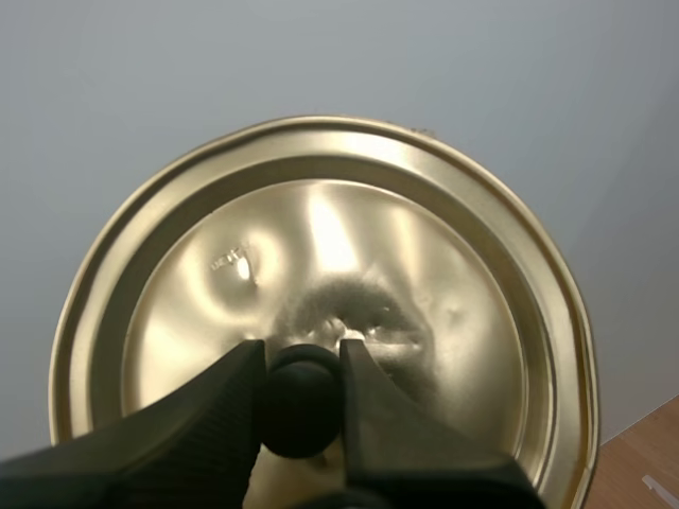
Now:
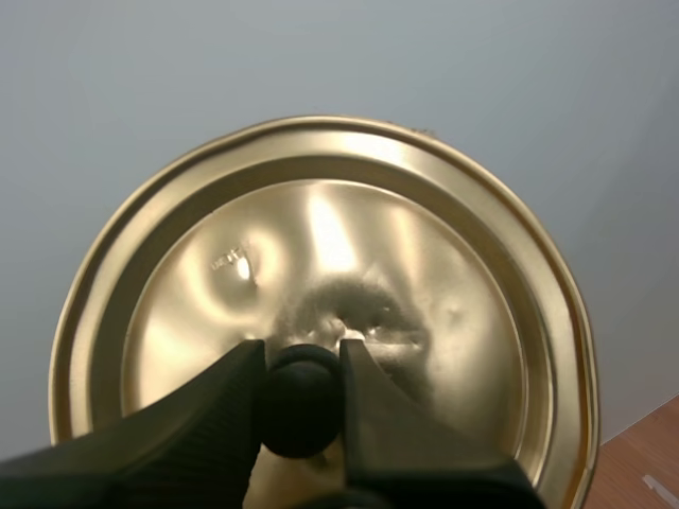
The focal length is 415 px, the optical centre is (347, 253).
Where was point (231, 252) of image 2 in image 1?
[231, 253]
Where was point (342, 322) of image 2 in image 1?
[341, 322]
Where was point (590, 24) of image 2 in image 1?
[589, 25]
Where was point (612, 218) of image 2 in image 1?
[612, 219]
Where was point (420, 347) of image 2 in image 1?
[420, 347]
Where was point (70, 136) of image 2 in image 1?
[69, 137]
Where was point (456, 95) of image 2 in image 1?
[456, 96]
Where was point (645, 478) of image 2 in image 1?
[644, 479]
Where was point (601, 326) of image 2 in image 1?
[600, 326]
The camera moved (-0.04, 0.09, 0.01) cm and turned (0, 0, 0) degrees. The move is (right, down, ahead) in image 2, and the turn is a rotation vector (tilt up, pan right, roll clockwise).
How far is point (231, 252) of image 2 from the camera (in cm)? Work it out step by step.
In image 1: (231, 253)
Lens distortion: small
With the camera's turn undone = (231, 253) rotated by (0, 0, 0) degrees = (231, 253)
Disparity in y = 253 - 252 = 1 px, too small to triangulate
Depth ≈ 14.1 cm
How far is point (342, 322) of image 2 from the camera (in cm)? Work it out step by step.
In image 1: (341, 322)
Lens distortion: small
With the camera's turn undone = (341, 322) rotated by (0, 0, 0) degrees = (341, 322)
Disparity in x = 341 - 342 = -1 px, too small to triangulate
Depth ≈ 13.6 cm
